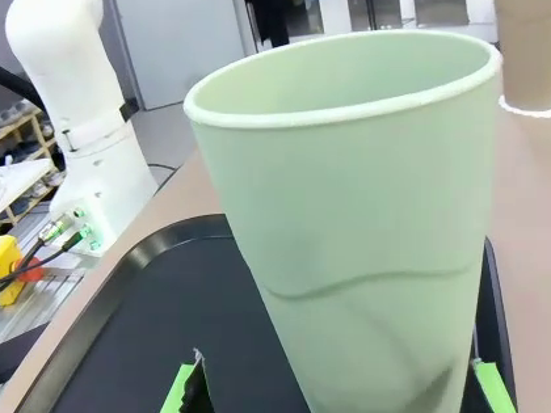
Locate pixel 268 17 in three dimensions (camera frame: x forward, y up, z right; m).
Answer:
(3.631, 1.515, -0.084)

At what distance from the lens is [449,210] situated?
10.5 cm

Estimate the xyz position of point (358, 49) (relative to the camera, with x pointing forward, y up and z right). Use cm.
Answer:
(15.5, 5.4, 2.7)

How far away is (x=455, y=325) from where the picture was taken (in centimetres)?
13.0

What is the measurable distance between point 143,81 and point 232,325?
4.25 metres

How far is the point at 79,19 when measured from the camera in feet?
1.70

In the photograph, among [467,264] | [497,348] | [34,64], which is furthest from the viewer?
[34,64]

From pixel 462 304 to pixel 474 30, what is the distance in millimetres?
3907

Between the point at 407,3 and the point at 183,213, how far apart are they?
3581 mm

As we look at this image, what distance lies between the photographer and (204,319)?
28.3cm

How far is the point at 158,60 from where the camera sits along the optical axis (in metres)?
4.06

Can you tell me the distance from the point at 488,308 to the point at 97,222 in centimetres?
55.1

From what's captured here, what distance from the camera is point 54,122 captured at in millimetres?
600

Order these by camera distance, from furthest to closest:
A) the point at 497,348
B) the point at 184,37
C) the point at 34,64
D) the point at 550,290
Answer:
1. the point at 184,37
2. the point at 34,64
3. the point at 550,290
4. the point at 497,348

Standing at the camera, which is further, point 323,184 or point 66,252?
point 66,252

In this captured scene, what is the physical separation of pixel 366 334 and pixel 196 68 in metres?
4.17

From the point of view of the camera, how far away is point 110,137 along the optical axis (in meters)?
0.62

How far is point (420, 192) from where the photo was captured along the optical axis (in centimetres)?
9.9

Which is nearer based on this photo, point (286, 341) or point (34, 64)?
point (286, 341)

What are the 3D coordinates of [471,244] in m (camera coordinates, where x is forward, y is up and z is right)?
(0.117, -0.010, 0.051)

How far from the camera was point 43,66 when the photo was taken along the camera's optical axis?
20.58 inches

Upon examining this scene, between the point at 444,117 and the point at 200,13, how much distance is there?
13.397ft

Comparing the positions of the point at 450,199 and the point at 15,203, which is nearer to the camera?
the point at 450,199
